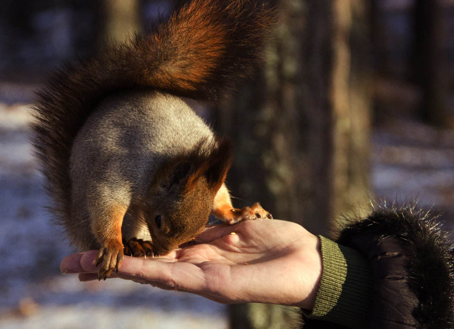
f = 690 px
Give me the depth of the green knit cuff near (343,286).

484 mm.

